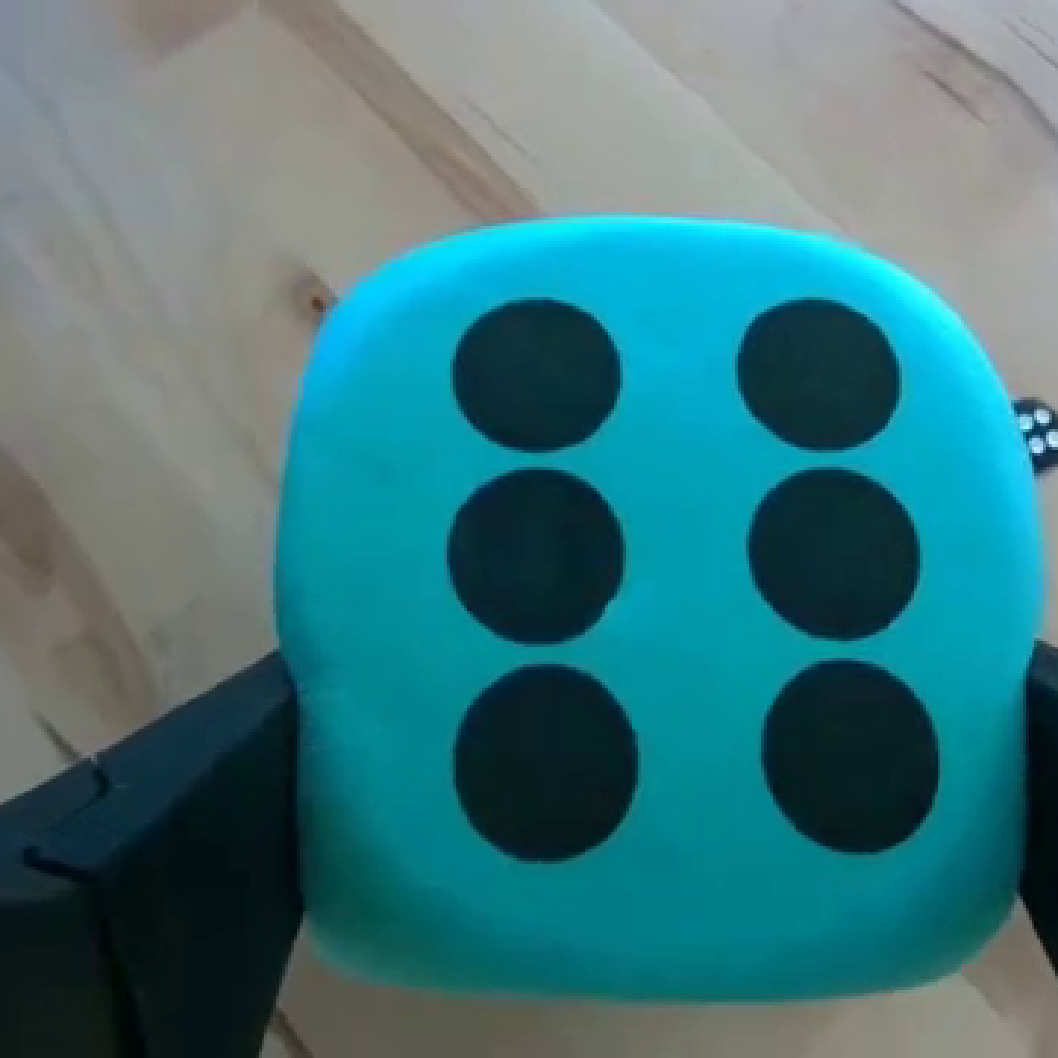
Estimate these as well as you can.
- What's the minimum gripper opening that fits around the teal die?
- 2.9in.
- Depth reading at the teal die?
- 3.6in.
